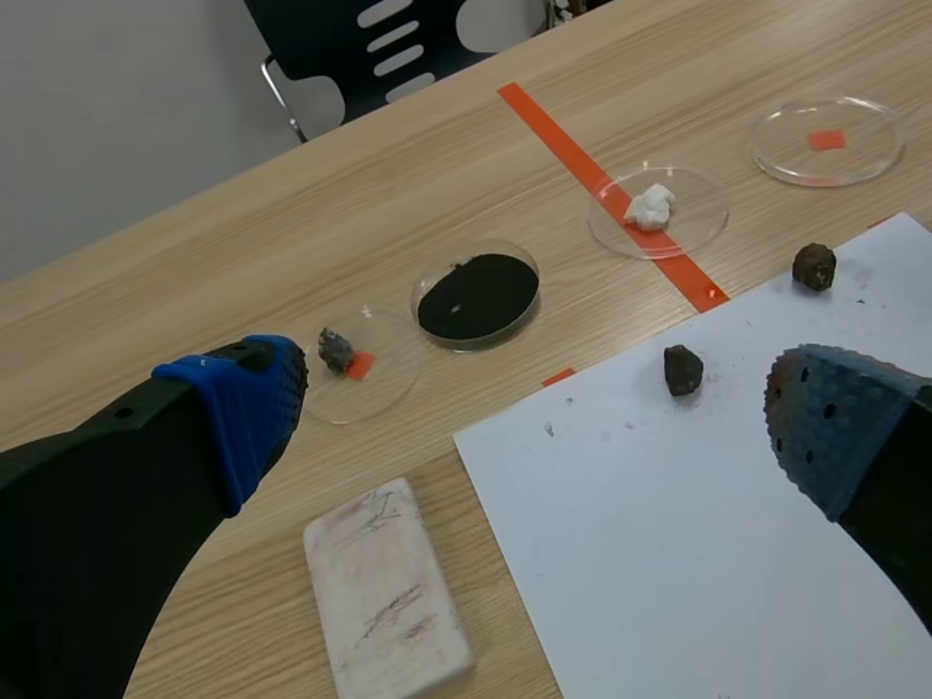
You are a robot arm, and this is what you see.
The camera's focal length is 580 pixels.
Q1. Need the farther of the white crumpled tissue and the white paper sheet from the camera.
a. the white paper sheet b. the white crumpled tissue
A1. b

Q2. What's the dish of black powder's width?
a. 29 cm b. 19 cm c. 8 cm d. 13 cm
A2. c

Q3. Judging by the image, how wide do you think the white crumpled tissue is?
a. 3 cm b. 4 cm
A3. a

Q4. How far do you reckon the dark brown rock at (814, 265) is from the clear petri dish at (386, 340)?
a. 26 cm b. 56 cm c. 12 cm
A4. a

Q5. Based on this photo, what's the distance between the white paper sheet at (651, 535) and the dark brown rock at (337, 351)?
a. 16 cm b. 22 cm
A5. b

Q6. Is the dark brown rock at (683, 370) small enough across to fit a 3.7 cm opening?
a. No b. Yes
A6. b

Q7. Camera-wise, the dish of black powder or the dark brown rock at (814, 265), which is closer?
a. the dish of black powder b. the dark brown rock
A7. b

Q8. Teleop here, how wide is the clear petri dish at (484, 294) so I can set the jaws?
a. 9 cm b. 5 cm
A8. a

